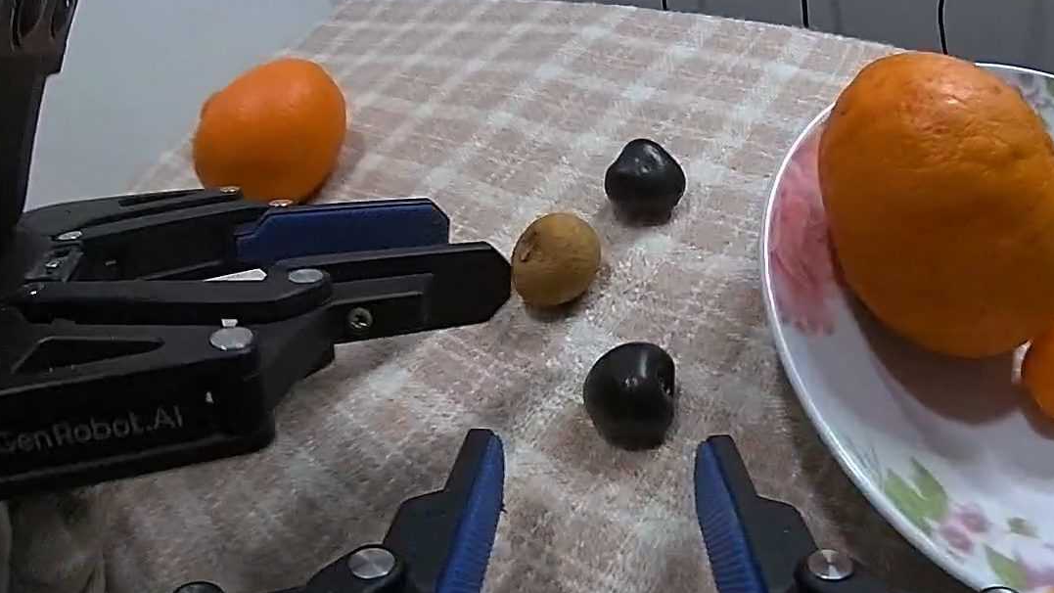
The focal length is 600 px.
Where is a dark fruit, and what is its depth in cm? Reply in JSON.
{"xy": [628, 391], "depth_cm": 14.1}
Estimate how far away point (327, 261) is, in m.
0.12
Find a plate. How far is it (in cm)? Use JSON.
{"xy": [1026, 502], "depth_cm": 10.4}
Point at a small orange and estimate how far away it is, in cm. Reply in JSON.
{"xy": [270, 136], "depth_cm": 21.9}
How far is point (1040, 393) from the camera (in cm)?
11.3
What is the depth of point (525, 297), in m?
0.18
